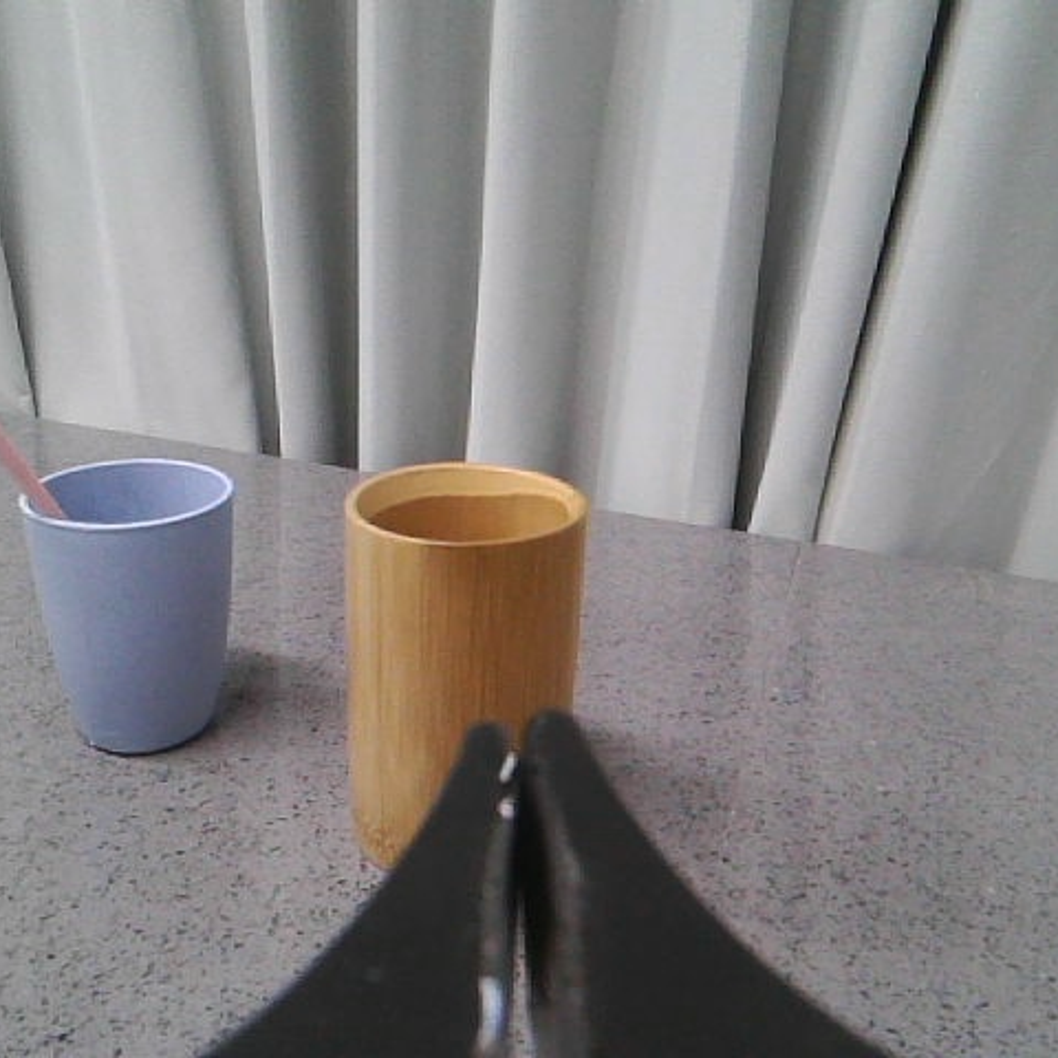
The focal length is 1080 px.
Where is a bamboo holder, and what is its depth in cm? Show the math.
Position in the image: (463, 552)
Endpoints: (349, 664), (576, 664)
Apparent span = 576 - 349 = 227 px
Actual span ≈ 7.6 cm
Depth = focal length × actual span / apparent span = 1080 × 7.6 / 227 = 36.2 cm
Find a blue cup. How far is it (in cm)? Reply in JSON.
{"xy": [135, 571], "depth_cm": 39.8}
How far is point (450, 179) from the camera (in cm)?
74.5
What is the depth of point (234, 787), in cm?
42.2
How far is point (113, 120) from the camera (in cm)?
75.2
